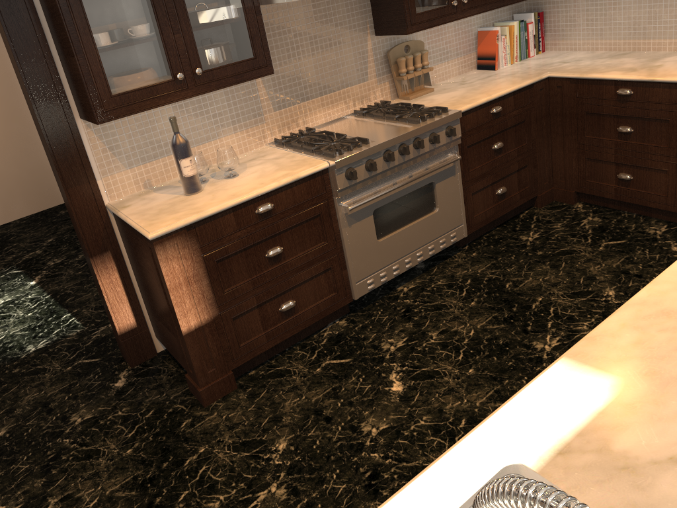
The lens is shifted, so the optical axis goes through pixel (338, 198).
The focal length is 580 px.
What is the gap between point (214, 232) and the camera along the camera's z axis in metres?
2.61

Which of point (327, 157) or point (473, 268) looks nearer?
point (327, 157)

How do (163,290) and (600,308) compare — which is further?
(600,308)

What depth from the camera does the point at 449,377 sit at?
2.64 metres

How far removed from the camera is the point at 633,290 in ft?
9.81

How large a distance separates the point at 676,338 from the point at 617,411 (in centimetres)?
28

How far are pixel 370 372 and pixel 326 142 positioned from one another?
1.18 meters

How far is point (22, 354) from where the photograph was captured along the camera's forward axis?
346cm

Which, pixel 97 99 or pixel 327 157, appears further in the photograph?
pixel 327 157

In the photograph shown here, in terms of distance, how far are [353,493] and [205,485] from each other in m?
0.60

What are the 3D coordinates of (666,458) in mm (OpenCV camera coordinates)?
(569, 451, 1013)

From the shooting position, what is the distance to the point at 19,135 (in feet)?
18.9

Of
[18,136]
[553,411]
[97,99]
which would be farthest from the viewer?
[18,136]

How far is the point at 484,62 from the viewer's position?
13.7ft

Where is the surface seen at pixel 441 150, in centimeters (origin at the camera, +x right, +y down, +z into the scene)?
(59, -27, 330)

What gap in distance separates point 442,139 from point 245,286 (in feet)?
4.49

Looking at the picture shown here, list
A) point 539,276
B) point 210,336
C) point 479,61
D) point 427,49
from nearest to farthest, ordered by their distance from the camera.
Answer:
1. point 210,336
2. point 539,276
3. point 427,49
4. point 479,61

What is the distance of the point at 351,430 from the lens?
8.00 feet

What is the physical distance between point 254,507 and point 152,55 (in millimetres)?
1905

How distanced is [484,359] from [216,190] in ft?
4.88

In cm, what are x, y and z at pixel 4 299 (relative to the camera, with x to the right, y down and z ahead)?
(-241, 72, 421)

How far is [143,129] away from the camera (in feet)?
9.60

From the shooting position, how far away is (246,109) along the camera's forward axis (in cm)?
325
